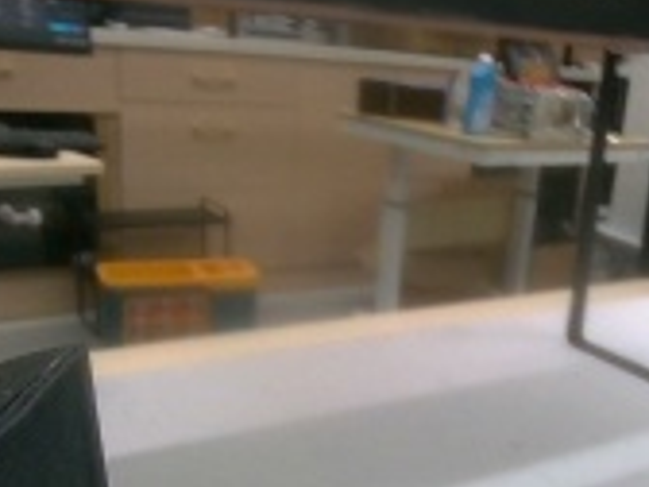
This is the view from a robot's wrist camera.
### How far is point (237, 40) to point (535, 199)?
A. 1.55m B. 0.67m C. 1.02m D. 0.44m
C.

### How far is point (137, 144) to point (538, 257)?
A. 2.70m B. 5.40m C. 0.68m D. 1.35m
D.

### How far is point (446, 415) to point (453, 179)?
A. 0.72m B. 2.23m C. 0.41m D. 1.27m
B.

### What distance is point (137, 144) from the camera at?
A. 2.49m B. 0.68m C. 1.30m
A.

### From the camera's viewpoint, is point (446, 415) closer in than point (237, 40)?
A. No B. Yes
B.

### Find the distance between point (453, 179) and the camera.
A. 1.72m B. 2.63m
B.

